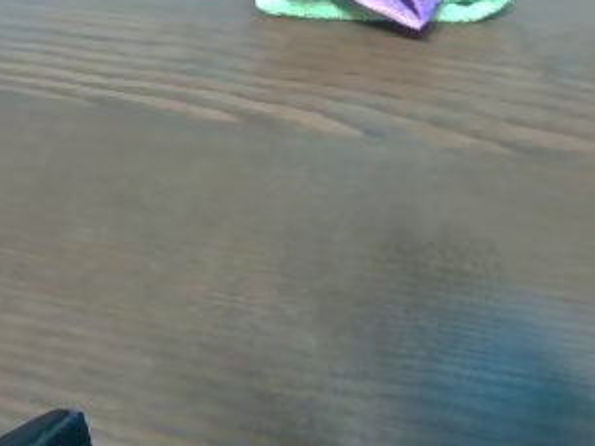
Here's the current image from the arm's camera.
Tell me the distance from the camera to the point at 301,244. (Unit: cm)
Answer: 26.7 cm
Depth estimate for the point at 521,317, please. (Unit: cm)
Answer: 23.8 cm
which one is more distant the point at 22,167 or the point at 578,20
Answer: the point at 578,20
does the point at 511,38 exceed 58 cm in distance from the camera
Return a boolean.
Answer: false
